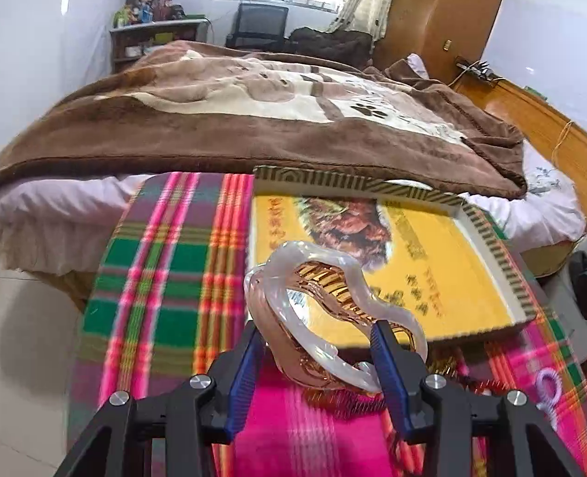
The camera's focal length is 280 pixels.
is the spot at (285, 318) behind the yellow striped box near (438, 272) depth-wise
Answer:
No
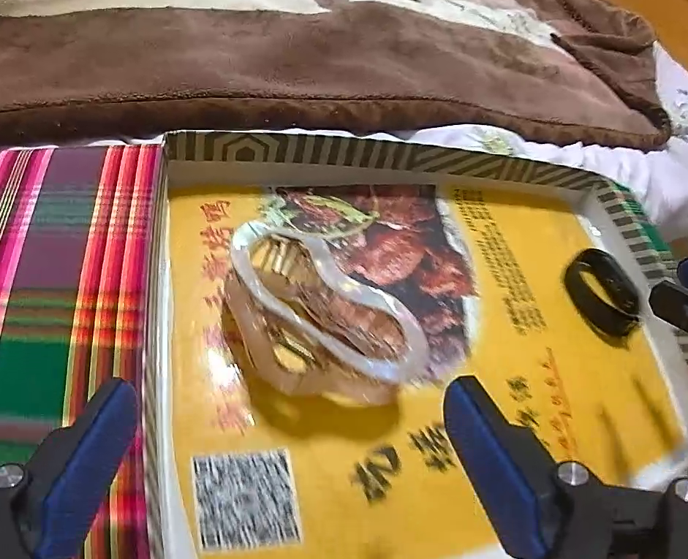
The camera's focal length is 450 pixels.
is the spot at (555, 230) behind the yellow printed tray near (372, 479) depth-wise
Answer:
Yes
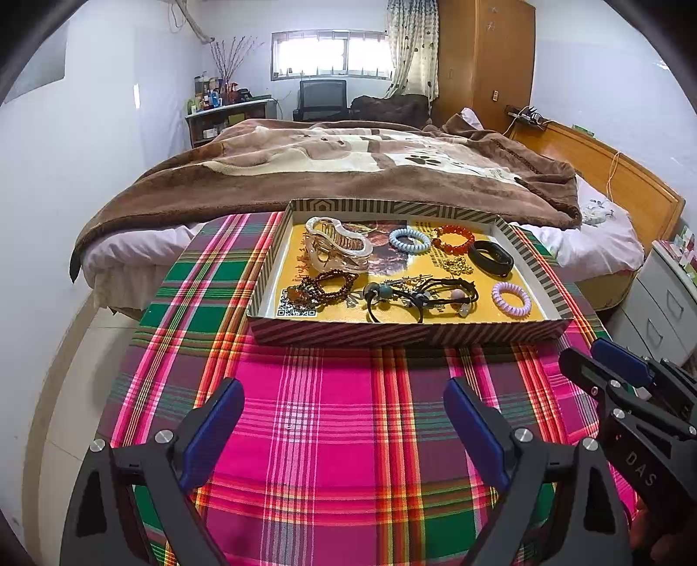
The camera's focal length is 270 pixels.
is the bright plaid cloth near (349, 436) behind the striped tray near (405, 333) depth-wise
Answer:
No
